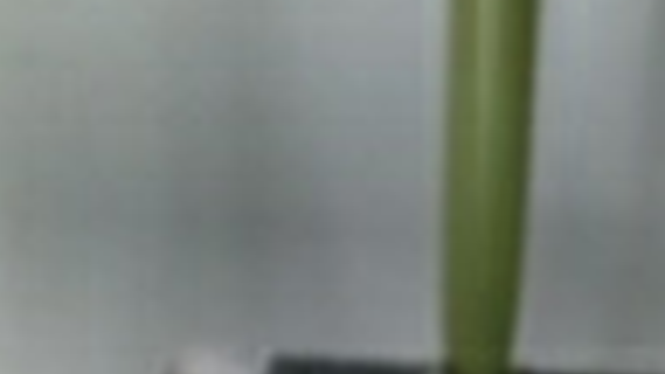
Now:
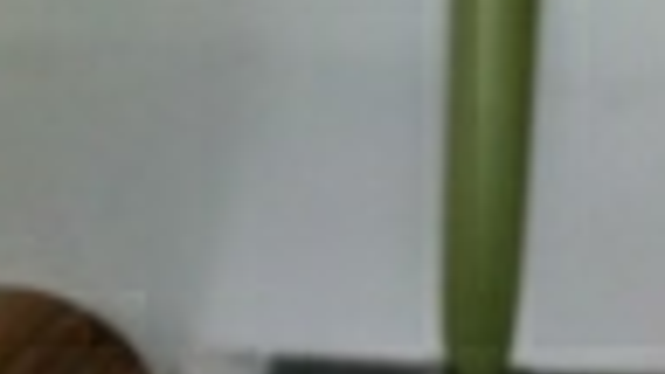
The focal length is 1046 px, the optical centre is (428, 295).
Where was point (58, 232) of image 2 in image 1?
out of view
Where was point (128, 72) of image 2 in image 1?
out of view
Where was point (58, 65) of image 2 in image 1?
out of view
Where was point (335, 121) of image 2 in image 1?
out of view
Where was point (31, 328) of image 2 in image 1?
out of view
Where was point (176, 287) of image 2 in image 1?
out of view
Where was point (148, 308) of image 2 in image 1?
out of view
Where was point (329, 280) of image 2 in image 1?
out of view
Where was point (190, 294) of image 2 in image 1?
out of view
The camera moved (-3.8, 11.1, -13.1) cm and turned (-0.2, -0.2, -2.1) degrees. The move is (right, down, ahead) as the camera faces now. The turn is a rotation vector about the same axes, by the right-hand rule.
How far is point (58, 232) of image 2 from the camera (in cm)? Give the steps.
Same point in image 1: out of view, so can't triangulate
Depth by eye ≈ 31.7 cm
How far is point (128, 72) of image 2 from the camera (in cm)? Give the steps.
Same point in image 1: out of view, so can't triangulate
Depth by eye ≈ 29.9 cm
